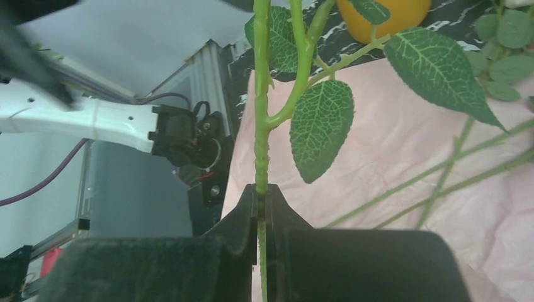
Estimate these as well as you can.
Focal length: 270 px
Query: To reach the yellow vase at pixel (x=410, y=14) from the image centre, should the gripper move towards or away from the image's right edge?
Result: Towards.
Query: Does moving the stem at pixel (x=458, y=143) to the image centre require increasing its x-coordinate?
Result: No.
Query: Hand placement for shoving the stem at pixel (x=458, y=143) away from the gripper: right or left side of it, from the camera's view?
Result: Left.
